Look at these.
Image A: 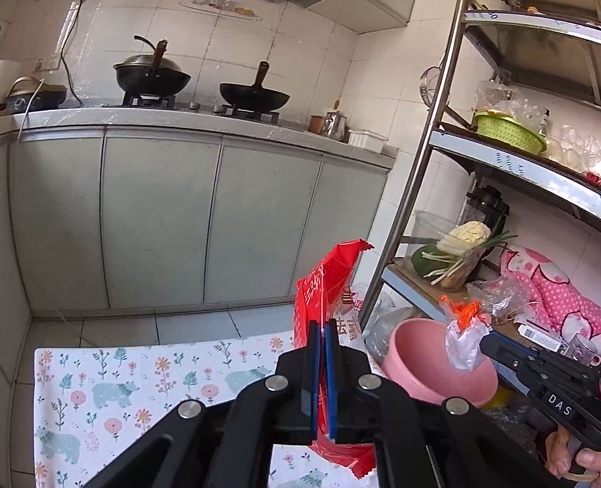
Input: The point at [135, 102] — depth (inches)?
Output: 34.1 in
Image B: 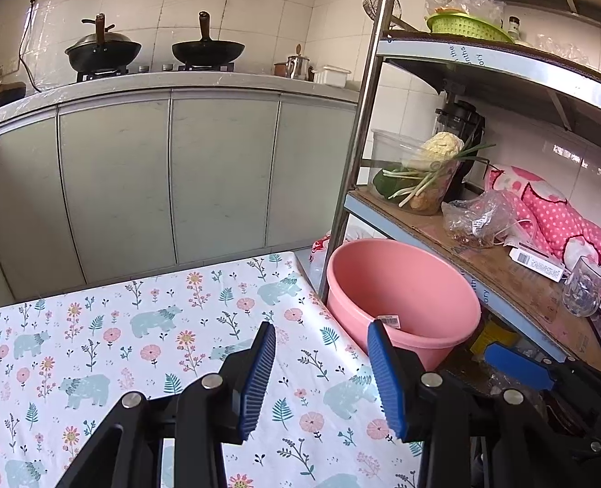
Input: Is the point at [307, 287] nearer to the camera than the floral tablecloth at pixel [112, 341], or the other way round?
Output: the floral tablecloth at pixel [112, 341]
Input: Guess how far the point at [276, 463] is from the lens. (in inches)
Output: 6.9 in
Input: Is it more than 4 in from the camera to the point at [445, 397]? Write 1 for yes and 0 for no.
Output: 0
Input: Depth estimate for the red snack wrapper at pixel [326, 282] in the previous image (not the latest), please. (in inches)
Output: 5.4 in
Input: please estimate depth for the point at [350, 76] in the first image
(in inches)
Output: 58.3 in
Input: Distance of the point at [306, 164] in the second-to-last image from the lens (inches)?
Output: 40.9 in
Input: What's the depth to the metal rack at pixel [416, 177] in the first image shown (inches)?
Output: 26.4 in
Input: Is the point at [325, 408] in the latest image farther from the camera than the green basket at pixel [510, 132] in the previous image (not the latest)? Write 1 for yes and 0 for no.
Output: 0
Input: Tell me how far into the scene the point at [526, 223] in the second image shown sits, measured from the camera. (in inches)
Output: 19.5 in
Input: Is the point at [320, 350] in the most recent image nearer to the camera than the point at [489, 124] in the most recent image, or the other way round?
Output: the point at [320, 350] in the most recent image
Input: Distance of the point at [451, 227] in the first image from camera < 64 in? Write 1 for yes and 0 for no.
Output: 1
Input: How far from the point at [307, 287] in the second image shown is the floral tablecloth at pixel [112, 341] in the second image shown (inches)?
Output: 10.1 in
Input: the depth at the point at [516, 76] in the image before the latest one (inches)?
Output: 25.5 in
